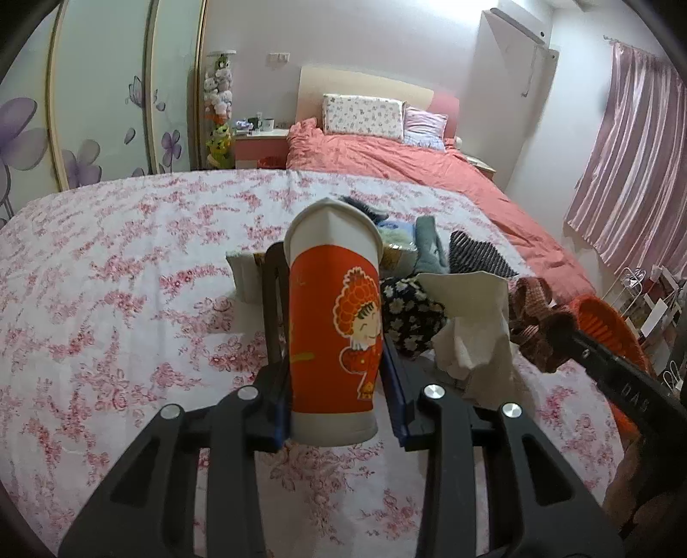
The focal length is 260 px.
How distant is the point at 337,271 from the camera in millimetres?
95

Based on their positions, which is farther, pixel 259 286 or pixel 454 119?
pixel 454 119

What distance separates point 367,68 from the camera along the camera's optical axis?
1685mm

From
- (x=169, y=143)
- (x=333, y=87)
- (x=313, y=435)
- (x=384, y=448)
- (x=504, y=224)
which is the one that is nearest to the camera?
(x=313, y=435)

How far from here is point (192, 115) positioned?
5.215ft

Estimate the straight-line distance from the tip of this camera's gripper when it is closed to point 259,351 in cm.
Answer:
7.4

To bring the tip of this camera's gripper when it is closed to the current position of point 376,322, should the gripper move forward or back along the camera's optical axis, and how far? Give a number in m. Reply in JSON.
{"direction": "back", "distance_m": 0.035}

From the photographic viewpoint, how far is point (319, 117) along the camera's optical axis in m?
1.838

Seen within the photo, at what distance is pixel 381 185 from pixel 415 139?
6.090 ft

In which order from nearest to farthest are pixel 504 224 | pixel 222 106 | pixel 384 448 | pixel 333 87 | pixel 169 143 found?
pixel 384 448, pixel 504 224, pixel 169 143, pixel 222 106, pixel 333 87

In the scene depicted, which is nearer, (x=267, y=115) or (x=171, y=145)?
(x=171, y=145)

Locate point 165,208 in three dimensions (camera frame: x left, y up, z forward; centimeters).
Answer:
(24.3, 9.8, 29.3)

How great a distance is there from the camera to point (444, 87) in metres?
1.838

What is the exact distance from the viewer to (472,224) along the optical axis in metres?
0.388

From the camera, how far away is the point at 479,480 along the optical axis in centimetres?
11.9

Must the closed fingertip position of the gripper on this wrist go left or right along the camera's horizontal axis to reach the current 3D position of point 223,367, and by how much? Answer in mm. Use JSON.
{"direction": "left", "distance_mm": 81}

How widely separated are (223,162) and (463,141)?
2.311 metres

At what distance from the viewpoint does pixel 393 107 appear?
179.1 cm

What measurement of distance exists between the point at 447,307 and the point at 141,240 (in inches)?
12.51

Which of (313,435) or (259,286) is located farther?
(259,286)

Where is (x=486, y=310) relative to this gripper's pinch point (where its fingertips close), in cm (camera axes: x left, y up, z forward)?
(-8.2, 1.7, 0.3)

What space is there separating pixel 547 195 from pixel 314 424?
3.160m

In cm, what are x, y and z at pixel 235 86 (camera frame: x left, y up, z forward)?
(87.9, 159.5, 160.2)

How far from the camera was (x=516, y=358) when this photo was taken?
0.199 meters

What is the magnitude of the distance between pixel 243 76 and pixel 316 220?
2.326m

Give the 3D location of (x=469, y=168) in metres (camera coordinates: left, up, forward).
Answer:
(-0.968, 0.857, 1.725)

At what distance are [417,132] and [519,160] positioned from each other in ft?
5.158
